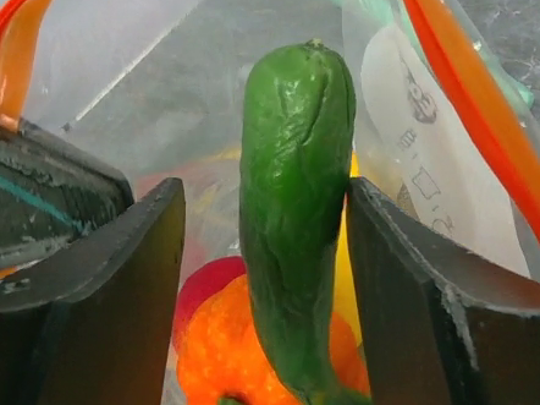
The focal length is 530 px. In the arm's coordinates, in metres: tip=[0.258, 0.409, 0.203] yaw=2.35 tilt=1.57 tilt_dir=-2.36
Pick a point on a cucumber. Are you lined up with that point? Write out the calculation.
Cucumber: at (301, 96)
Going straight down, the gripper lands at: (432, 360)
Offset right in the image ≈ 0.026 m (as if seen from straight overhead; perspective puts the point's pixel left of the landing spot)
Offset up in the image ≈ -0.002 m
Image right, in the arm's axes = (cos(yaw), sin(yaw)) = (cos(2.35), sin(2.35)) = (-0.703, 0.711)
Image up, in the arm's axes = (-sin(yaw), cos(yaw)) = (-0.711, -0.703)
Move = offset right · image right + offset up · image up = 0.026 · (-0.703, 0.711) + (-0.002) · (-0.711, -0.703) = (-0.017, 0.020) m
Goal = tip + move = (0.258, 0.409) + (-0.017, 0.020) = (0.241, 0.429) m
Distance to move = √((-0.017)² + 0.020²) = 0.026 m
Lined up (within 0.02 m)? 0.026 ≥ 0.02, so no
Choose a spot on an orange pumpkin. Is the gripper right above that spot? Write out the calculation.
Orange pumpkin: at (225, 373)
Going straight down, the gripper lands at: (432, 360)
Offset right in the image ≈ -0.061 m
Offset up in the image ≈ -0.024 m
Image right, in the arm's axes = (cos(yaw), sin(yaw)) = (cos(2.35), sin(2.35)) = (-0.703, 0.711)
Image up, in the arm's axes = (-sin(yaw), cos(yaw)) = (-0.711, -0.703)
Move = offset right · image right + offset up · image up = -0.061 · (-0.703, 0.711) + (-0.024) · (-0.711, -0.703) = (0.060, -0.026) m
Goal = tip + move = (0.258, 0.409) + (0.060, -0.026) = (0.318, 0.383) m
Distance to move = √(0.060² + (-0.026)²) = 0.065 m
Lined up (within 0.02 m)? 0.065 ≥ 0.02, so no
